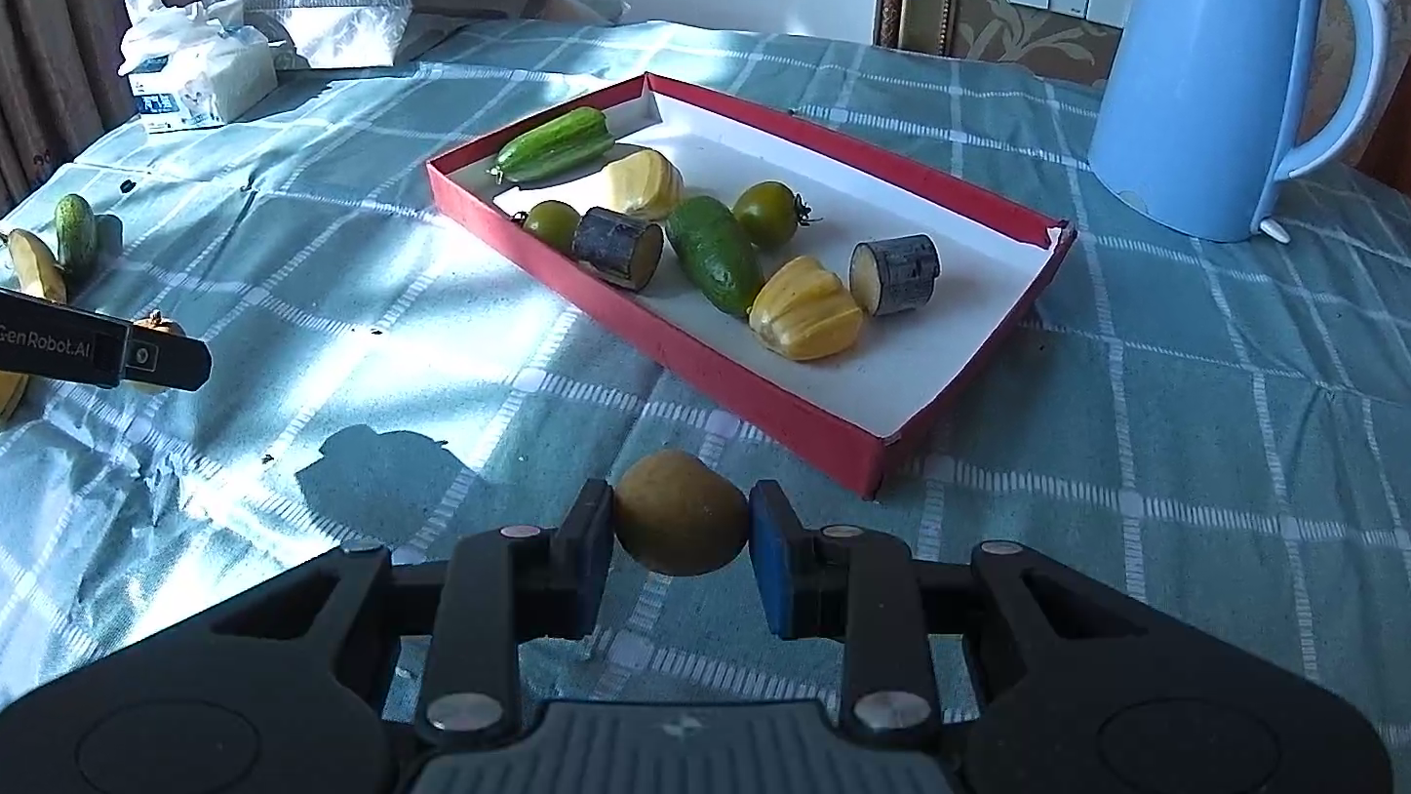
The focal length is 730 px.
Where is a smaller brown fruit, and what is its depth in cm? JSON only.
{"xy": [684, 520], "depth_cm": 13.0}
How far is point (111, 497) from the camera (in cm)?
25.6
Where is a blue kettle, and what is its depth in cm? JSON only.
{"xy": [1209, 80], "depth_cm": 36.1}
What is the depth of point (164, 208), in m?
0.461
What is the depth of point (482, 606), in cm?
7.5
